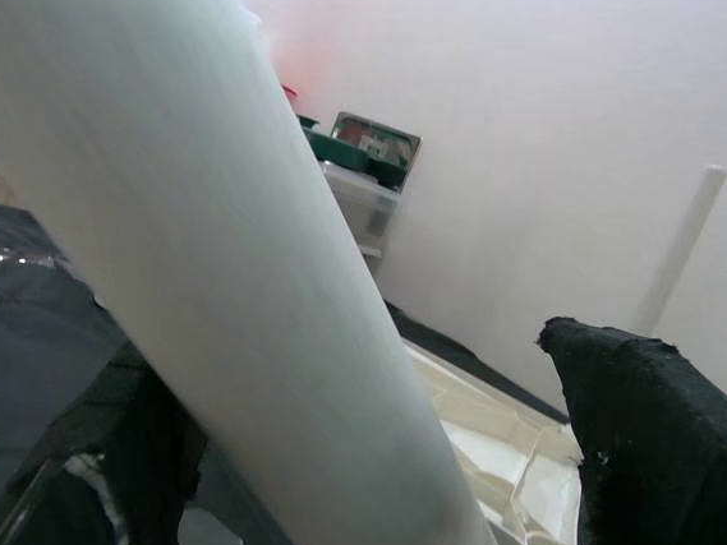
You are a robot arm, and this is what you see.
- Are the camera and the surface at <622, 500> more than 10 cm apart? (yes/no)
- no
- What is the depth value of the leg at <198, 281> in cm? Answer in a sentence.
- The photo places the leg at <198, 281> at a depth of 5.8 cm.
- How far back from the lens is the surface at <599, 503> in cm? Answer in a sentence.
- In this image, the depth of the surface at <599, 503> is roughly 7.7 cm.
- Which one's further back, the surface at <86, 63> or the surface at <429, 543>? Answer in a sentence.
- When the surface at <86, 63> and the surface at <429, 543> are compared by camera distance, the farther is the surface at <429, 543>.
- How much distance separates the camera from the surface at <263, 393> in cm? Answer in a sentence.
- From the lens, the surface at <263, 393> is about 6.2 cm away.
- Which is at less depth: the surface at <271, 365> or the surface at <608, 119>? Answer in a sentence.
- In the comparison between the surface at <271, 365> and the surface at <608, 119>, the closer to the camera is the surface at <271, 365>.
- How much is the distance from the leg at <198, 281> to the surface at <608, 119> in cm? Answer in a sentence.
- From the leg at <198, 281> to the surface at <608, 119> it is 97.3 cm.
